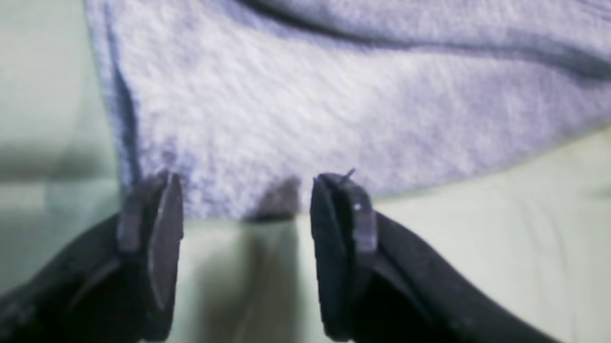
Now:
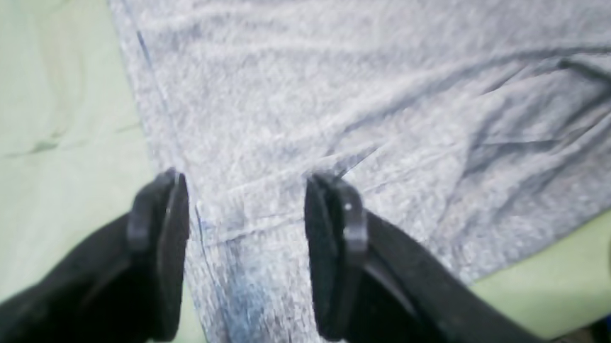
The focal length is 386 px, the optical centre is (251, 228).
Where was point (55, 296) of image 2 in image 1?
on the gripper
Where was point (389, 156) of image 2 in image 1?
out of view
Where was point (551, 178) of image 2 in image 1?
out of view
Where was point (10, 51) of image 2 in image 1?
out of view
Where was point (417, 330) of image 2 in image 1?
on the gripper
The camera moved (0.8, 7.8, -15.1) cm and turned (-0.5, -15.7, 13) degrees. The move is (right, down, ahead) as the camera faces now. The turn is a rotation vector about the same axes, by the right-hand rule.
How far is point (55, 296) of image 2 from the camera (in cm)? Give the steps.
Same point in image 1: it moves with the camera, so can't triangulate
Depth: about 6.7 cm
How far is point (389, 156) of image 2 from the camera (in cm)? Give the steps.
Same point in image 1: out of view, so can't triangulate
Depth: about 27.5 cm
